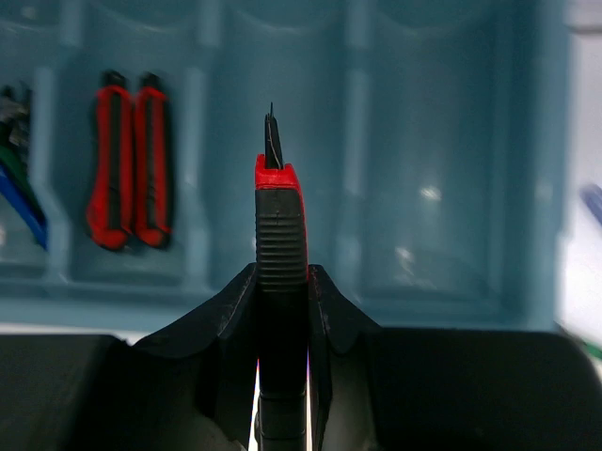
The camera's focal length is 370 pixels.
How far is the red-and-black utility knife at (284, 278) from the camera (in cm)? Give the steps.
Real size ≈ 1.6 cm
Endpoints: (258, 279), (307, 278)
Size in pixels = √((307 - 258)² + (279 - 278)²) = 49 px
Depth = focal length · real size / size in pixels = 370 · 1.6 / 49 = 12.1 cm
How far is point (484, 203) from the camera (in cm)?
29.2
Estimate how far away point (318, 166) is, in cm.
31.5
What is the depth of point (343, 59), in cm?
29.6
